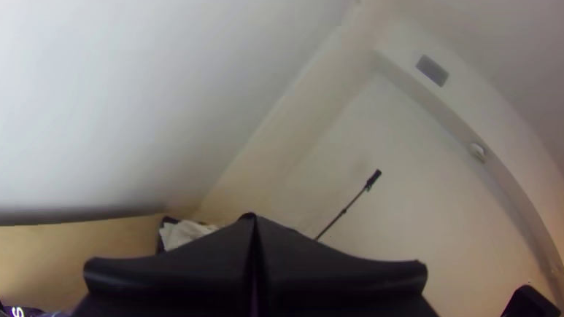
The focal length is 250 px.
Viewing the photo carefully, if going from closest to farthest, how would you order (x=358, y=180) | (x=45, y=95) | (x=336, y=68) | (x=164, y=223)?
(x=45, y=95), (x=164, y=223), (x=336, y=68), (x=358, y=180)

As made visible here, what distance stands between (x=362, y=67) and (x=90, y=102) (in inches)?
63.06

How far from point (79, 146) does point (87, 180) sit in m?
0.14

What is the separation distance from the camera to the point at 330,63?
1.23 meters

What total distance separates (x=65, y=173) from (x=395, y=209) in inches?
77.97

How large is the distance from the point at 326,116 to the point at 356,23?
705mm

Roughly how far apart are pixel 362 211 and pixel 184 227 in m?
1.47

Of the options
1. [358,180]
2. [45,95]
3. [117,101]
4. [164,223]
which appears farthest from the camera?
[358,180]

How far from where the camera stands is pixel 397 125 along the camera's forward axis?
6.003ft

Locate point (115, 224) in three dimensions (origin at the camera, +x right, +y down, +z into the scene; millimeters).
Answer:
(-495, 202, 619)

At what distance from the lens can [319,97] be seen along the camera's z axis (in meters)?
1.40

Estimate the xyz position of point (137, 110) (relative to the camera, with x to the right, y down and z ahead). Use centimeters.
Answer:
(-38.5, -13.1, 58.8)

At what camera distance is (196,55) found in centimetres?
62.3

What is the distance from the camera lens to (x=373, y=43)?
1450 millimetres

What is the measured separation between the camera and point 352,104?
6.360 ft

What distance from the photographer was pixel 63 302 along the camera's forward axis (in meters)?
0.31

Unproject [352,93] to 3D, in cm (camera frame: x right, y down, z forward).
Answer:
(54.2, -48.6, 181.2)

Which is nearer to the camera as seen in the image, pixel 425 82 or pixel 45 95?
pixel 45 95

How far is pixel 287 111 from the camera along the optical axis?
1226 millimetres

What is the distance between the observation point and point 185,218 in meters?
1.22

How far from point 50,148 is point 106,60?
260 millimetres

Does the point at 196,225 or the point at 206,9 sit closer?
the point at 206,9

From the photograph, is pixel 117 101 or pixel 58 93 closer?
pixel 58 93
